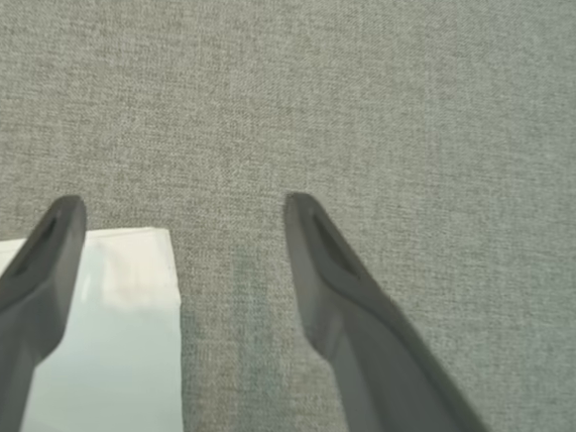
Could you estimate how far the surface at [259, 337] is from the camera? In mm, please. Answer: approximately 162mm
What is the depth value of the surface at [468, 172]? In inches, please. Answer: approximately 7.9in
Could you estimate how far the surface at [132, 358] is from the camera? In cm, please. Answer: approximately 14.3cm
